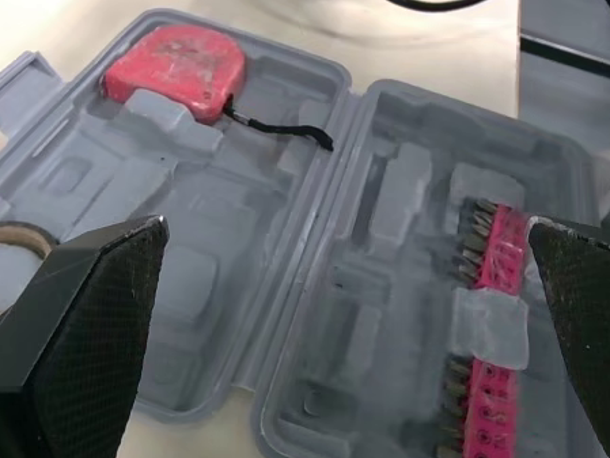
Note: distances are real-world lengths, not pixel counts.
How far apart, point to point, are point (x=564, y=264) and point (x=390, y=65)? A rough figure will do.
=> roughly 25 cm
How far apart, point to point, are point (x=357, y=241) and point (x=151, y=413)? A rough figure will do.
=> roughly 11 cm
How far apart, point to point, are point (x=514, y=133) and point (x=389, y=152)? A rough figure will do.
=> roughly 7 cm
